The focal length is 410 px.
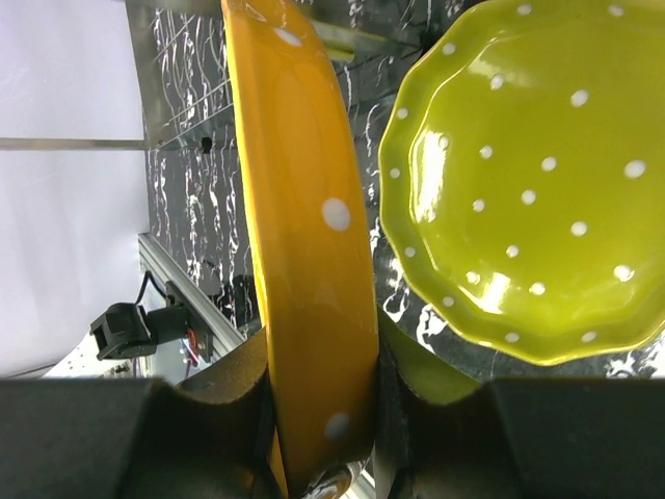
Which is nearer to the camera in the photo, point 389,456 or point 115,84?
point 389,456

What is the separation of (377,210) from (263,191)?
10.28 inches

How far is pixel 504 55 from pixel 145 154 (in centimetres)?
74.0

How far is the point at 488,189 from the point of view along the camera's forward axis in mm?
244

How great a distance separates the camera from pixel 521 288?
0.238 metres

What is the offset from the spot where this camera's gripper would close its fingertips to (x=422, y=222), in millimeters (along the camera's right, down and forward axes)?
(62, -41, 135)

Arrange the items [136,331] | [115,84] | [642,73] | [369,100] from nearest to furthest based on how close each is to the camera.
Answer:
[642,73]
[369,100]
[136,331]
[115,84]

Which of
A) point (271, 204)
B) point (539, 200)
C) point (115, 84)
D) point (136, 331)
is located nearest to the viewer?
point (271, 204)

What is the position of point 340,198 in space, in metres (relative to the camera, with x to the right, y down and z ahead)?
(0.001, -0.012, 0.084)

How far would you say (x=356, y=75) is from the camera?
1.062ft

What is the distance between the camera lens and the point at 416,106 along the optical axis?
0.264 meters

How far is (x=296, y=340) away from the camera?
0.081 metres

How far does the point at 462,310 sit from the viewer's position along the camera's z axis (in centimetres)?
26.5

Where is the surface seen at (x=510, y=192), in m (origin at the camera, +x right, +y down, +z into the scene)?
(0.100, -0.035, 0.234)

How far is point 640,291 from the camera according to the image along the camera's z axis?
19.2 centimetres

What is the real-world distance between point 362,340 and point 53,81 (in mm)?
885

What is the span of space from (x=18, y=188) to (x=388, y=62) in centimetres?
78.8

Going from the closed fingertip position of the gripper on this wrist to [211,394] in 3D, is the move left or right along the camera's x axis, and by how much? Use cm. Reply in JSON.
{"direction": "left", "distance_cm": 1.9}

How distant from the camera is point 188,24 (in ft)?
1.785

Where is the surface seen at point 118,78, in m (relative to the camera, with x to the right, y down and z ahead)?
(-0.426, -0.344, 0.789)

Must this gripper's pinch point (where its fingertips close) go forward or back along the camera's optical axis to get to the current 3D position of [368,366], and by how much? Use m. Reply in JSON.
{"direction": "back", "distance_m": 0.059}

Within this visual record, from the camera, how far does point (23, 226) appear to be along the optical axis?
789 mm

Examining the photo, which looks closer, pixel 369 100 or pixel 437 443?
pixel 437 443

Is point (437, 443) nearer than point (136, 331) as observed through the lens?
Yes

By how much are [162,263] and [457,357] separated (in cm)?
68.9

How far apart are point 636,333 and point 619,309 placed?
1.3 cm

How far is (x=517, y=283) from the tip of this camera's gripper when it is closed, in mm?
141
